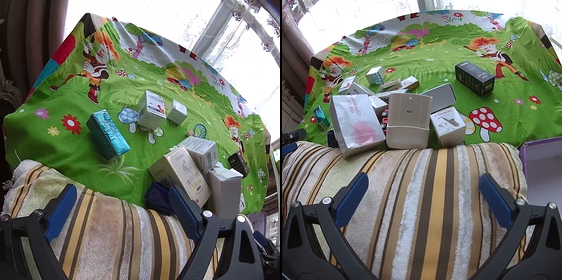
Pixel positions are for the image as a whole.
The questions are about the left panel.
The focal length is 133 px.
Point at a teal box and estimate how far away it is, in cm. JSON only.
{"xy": [107, 135], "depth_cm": 17.4}
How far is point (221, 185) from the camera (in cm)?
12.9
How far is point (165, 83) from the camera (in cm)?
40.0
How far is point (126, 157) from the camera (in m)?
0.211
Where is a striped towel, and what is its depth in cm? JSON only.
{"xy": [102, 232], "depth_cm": 9.8}
